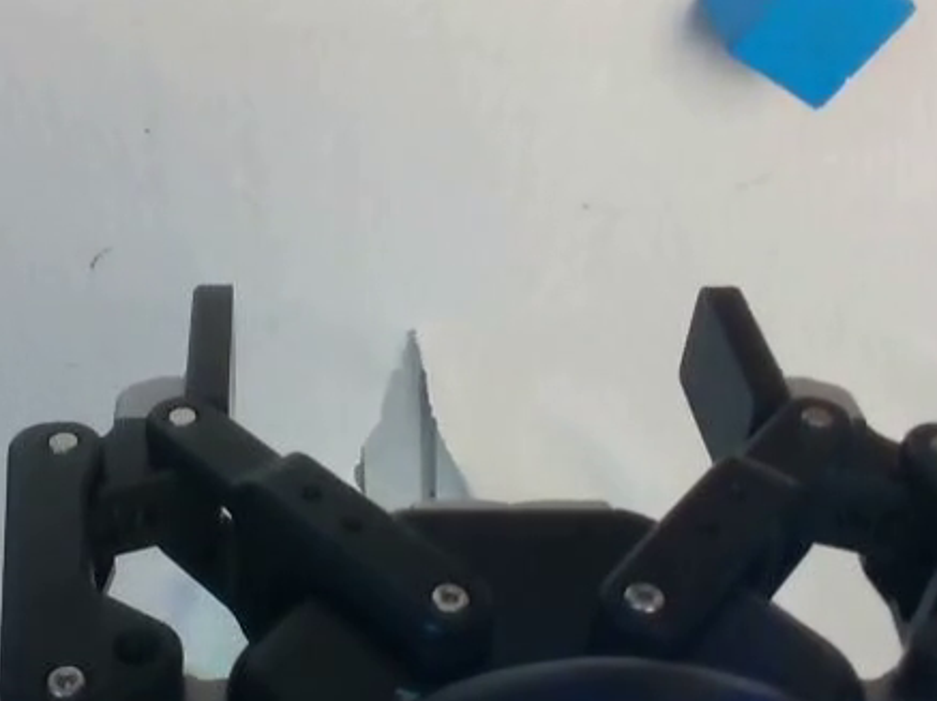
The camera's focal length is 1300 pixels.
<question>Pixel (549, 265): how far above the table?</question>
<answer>0.000 meters</answer>
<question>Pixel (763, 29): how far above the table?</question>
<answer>0.051 meters</answer>
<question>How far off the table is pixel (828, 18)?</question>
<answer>0.051 meters</answer>
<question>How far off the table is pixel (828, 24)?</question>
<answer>0.051 meters</answer>
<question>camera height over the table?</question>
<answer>0.509 meters</answer>
